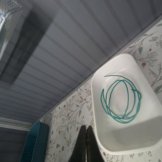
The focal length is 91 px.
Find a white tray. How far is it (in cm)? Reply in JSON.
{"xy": [137, 137], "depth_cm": 22.2}
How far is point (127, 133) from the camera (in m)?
0.24
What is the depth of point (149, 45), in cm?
30.9
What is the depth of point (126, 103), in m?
0.28
